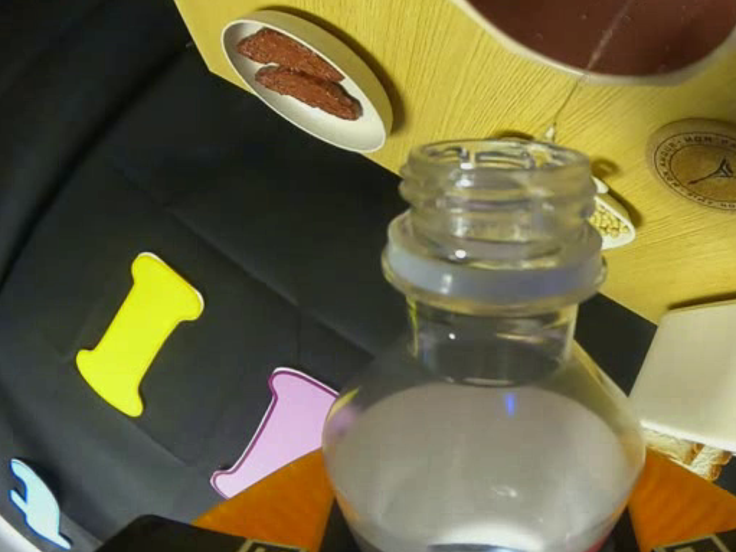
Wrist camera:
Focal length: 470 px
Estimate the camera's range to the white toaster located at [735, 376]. It's 11.9 inches away.
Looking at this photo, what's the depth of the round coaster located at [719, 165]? 9.0 inches or so.
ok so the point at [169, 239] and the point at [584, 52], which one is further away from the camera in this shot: I think the point at [169, 239].
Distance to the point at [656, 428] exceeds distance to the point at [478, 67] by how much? Roughly 3.5 inches.
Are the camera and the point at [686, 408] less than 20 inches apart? yep
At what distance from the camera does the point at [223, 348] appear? Its depth is about 28.6 inches.
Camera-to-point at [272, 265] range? Close to 28.7 inches.
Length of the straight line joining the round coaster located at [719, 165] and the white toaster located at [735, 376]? roughly 8.6 inches
